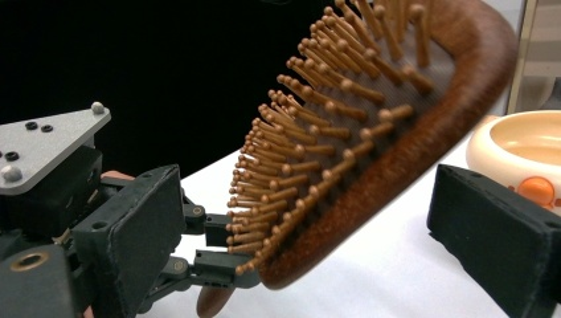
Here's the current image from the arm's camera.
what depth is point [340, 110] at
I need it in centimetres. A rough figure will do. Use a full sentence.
In this image, the depth of point [340, 110] is roughly 9 centimetres.
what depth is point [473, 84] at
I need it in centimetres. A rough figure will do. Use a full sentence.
In this image, the depth of point [473, 84] is roughly 6 centimetres.
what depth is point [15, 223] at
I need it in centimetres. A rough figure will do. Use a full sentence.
In this image, the depth of point [15, 223] is roughly 14 centimetres.
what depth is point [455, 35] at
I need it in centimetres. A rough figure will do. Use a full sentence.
In this image, the depth of point [455, 35] is roughly 7 centimetres.
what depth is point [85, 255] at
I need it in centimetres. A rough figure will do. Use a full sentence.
In this image, the depth of point [85, 255] is roughly 6 centimetres.
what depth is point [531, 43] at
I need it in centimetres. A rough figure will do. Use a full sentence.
In this image, the depth of point [531, 43] is roughly 108 centimetres.
